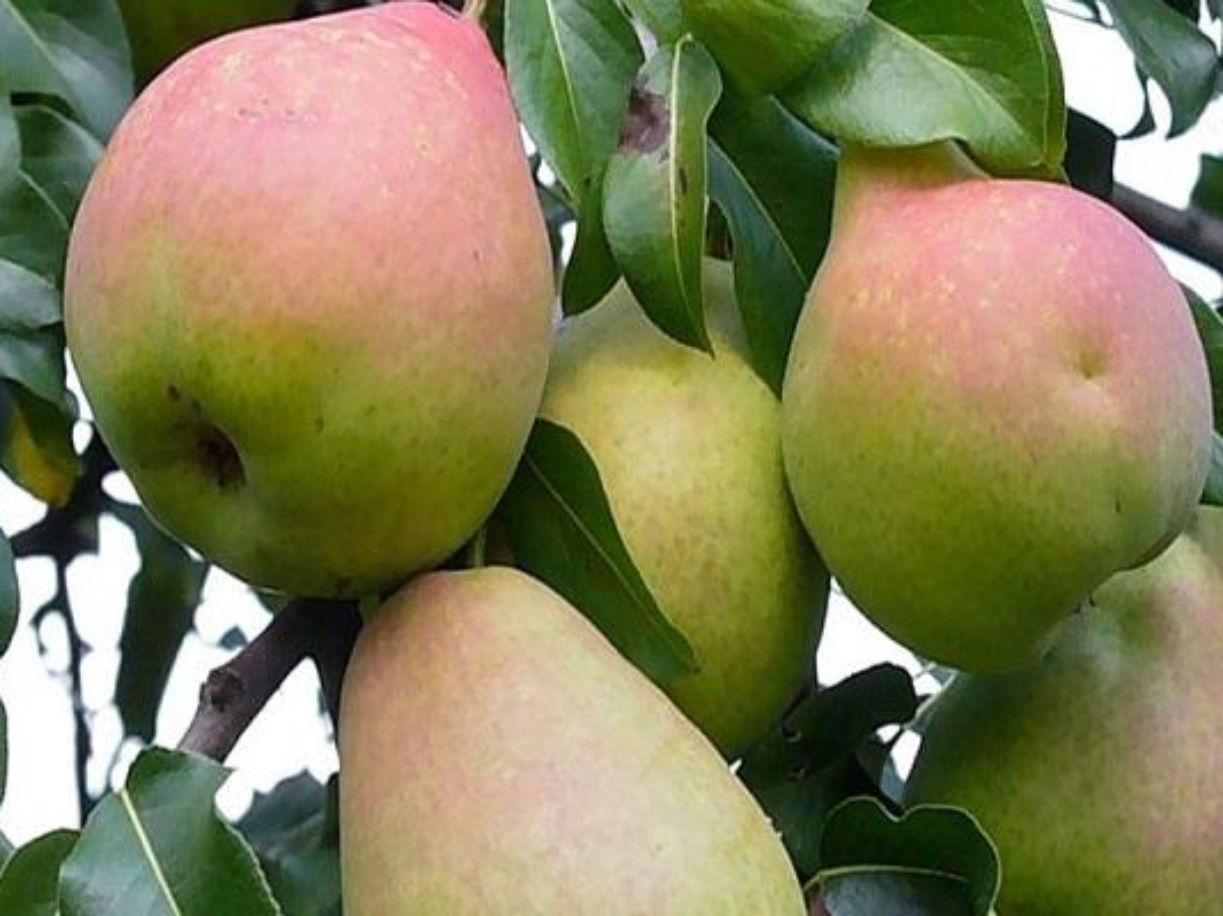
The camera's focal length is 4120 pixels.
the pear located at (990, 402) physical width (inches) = 3
